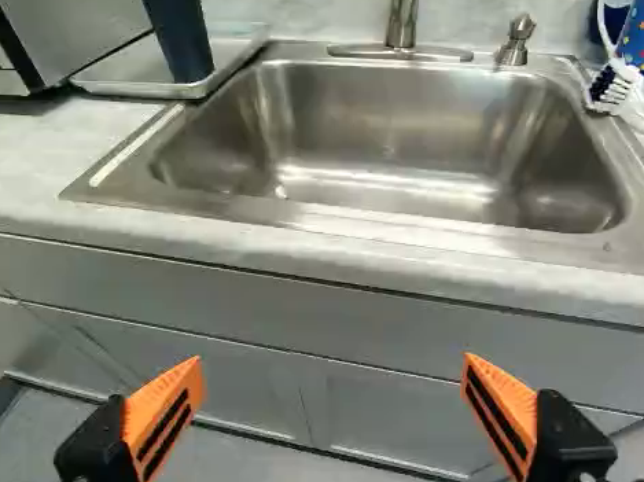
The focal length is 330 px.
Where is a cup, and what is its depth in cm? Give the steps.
Location: (169, 17)
Edge pixels: (150, 17), (200, 5)
Size in pixels = √((200 - 150)² + (17 - 5)²) = 51 px
Actual size ≈ 7.4 cm
Distance from the camera = focal length × actual size / size in pixels = 330 × 7.4 / 51 = 47.9 cm
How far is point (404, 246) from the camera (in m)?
0.288
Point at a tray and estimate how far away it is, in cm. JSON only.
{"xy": [209, 84], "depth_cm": 47.3}
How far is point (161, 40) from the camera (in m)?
0.484
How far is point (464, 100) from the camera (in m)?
0.577
